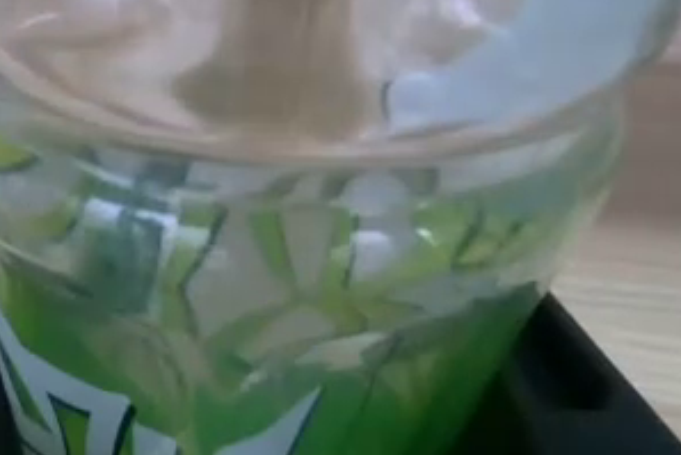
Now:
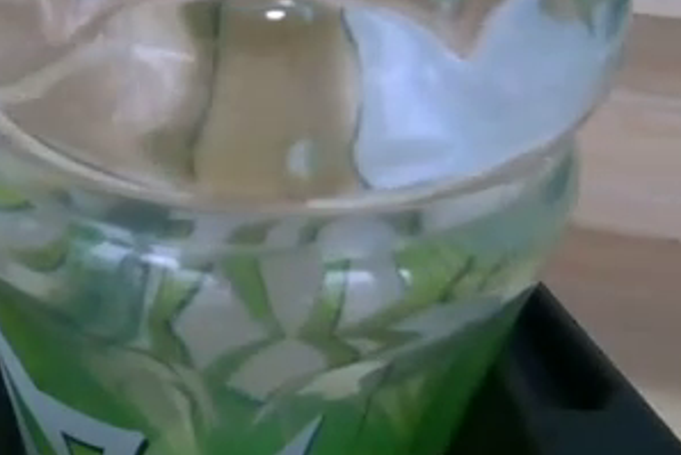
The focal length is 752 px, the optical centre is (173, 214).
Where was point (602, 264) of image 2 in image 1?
out of view
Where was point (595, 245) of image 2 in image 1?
out of view
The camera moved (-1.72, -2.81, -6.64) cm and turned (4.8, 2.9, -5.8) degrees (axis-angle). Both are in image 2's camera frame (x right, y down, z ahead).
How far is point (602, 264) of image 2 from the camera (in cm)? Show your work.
Match in image 1: out of view, so can't triangulate
Depth by eye ≈ 41.9 cm
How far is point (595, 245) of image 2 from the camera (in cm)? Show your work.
Match in image 1: out of view, so can't triangulate
Depth by eye ≈ 43.3 cm
